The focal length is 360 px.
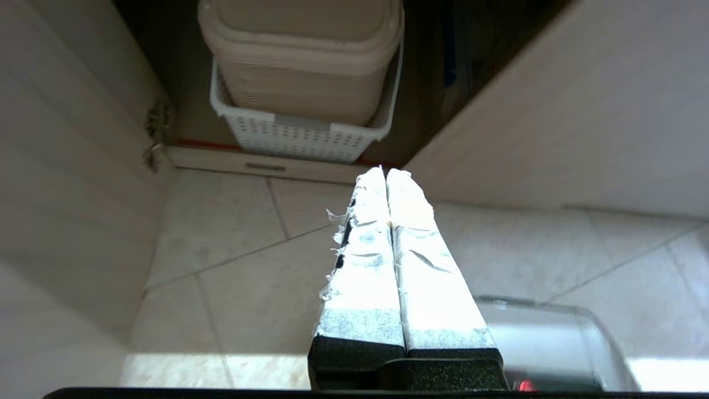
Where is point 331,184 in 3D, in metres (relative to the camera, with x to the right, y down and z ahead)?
(-0.048, -0.045, 0.783)

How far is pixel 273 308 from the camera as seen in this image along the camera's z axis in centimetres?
70.5

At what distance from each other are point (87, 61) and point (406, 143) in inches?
19.50

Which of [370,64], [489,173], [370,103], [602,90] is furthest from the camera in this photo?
[489,173]

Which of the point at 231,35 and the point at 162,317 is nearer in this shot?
the point at 231,35

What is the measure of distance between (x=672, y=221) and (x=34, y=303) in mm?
1289

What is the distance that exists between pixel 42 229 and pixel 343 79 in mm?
354

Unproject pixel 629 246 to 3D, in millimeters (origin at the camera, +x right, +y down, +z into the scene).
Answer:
(692, 102, 889)

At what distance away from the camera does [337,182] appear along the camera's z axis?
29.31 inches

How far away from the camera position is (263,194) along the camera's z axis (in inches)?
29.52

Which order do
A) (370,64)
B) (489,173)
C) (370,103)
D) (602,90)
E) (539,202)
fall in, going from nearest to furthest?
1. (602,90)
2. (370,64)
3. (370,103)
4. (489,173)
5. (539,202)

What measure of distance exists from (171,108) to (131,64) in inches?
6.30

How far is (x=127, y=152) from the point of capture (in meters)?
0.483

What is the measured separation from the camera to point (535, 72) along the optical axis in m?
0.321

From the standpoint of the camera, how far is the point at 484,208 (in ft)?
2.744

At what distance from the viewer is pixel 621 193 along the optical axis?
718 millimetres

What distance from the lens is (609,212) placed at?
2.911 ft

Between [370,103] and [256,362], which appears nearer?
[370,103]

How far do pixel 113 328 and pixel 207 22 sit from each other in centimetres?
45.2

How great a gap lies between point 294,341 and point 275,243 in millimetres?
196

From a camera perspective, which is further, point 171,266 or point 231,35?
point 171,266

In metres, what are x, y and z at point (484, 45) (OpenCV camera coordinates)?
(0.200, -0.244, 0.545)

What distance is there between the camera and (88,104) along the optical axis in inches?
15.08
